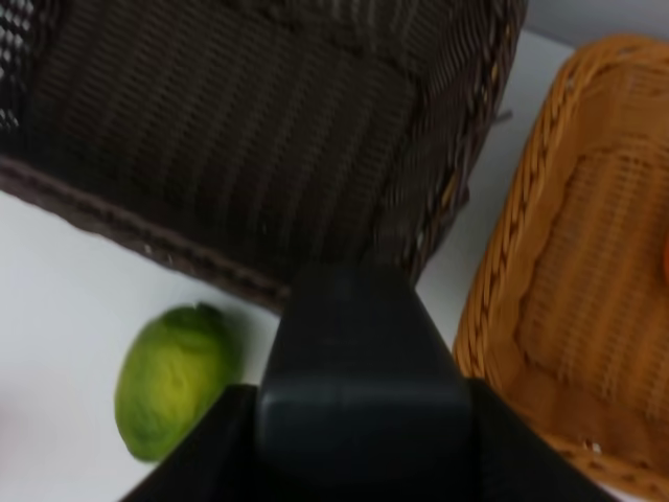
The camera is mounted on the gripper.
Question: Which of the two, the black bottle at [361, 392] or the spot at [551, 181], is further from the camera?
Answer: spot at [551, 181]

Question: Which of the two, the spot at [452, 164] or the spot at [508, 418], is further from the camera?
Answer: spot at [452, 164]

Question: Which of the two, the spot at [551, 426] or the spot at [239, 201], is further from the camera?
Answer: spot at [239, 201]

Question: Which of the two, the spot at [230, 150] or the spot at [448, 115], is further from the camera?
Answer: spot at [230, 150]

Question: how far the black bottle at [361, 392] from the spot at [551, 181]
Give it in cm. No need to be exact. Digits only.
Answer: 30

